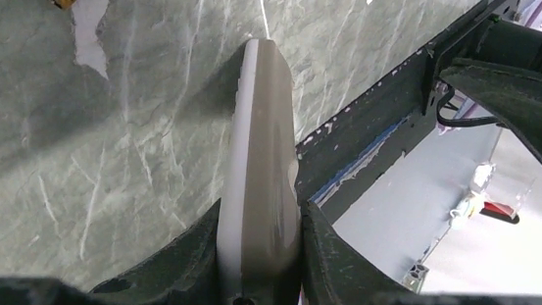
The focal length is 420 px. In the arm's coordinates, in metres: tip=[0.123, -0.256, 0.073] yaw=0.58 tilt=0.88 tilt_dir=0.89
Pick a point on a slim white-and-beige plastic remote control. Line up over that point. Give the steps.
Slim white-and-beige plastic remote control: at (261, 165)
Going straight down, the gripper lands at: (158, 135)
Error right in the picture ≈ -0.013 m (measured parallel to the ground, though from here the point appears right of the landing spot)
Error up in the picture ≈ 0.031 m (measured parallel to the ground, though from here the point appears below the landing spot)
Picture right, in the arm's axes = (cos(yaw), sin(yaw)) = (cos(0.58), sin(0.58)) = (0.836, 0.548)
Picture up, in the arm's axes = (-sin(yaw), cos(yaw)) = (-0.548, 0.836)
Move = error right × picture right + error up × picture up = -0.013 × (0.836, 0.548) + 0.031 × (-0.548, 0.836) = (-0.028, 0.019) m
Target = tip + move = (0.123, -0.256) + (-0.028, 0.019) = (0.095, -0.237) m
Distance to move = √((-0.028)² + 0.019²) = 0.034 m
Lined up before moving (within 0.02 m)? 0.034 ≥ 0.02, so no
